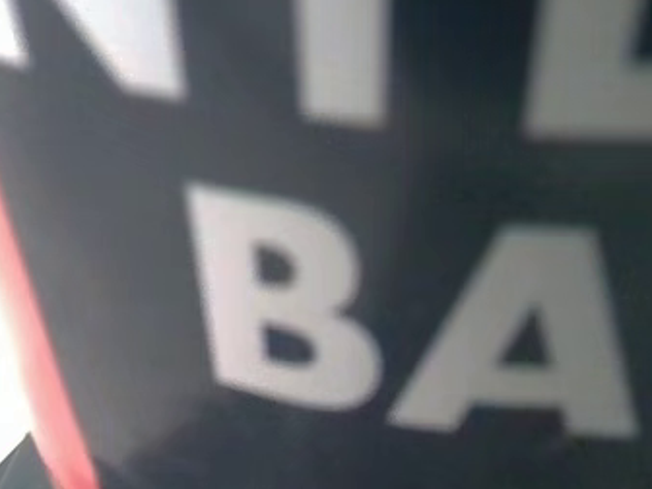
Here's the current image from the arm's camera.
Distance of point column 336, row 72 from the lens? 40 mm from the camera.
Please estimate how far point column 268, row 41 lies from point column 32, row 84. Straight line: 15 mm.
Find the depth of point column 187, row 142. 43 mm or so.
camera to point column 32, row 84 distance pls Around 45 mm.
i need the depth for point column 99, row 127 Roughly 45 mm.
